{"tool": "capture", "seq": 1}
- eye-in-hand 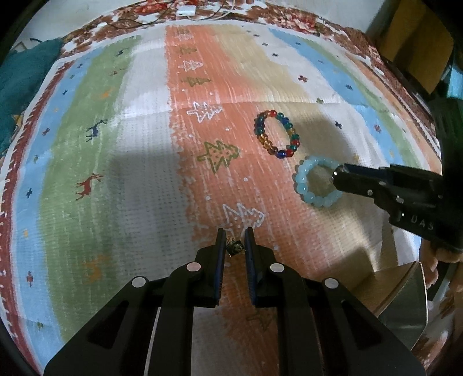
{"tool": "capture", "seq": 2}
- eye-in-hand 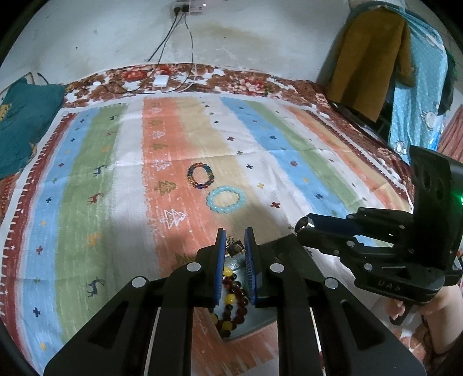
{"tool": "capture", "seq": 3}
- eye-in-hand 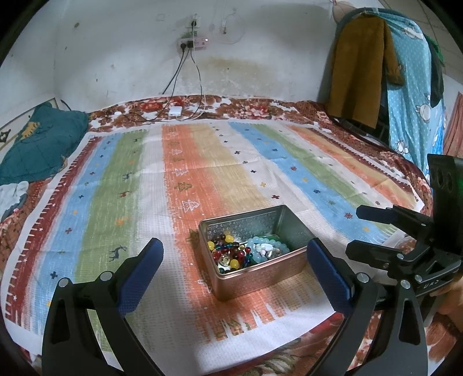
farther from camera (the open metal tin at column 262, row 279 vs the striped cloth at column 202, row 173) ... The striped cloth.
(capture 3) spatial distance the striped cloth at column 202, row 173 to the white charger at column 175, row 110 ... 65 cm.
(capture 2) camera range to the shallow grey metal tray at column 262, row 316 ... 20 cm.
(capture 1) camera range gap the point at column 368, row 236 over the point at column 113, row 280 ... 5 cm.
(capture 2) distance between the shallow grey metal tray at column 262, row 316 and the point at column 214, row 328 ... 7 cm.
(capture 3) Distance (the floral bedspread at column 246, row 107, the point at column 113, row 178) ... 90 cm.
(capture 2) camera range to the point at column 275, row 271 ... 7 cm.
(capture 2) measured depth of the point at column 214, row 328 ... 17 cm.
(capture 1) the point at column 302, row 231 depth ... 16 cm.
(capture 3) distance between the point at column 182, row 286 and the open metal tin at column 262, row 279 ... 11 cm.
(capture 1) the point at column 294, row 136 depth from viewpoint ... 20 cm.
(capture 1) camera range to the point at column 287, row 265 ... 14 cm.
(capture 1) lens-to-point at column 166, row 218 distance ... 14 cm.
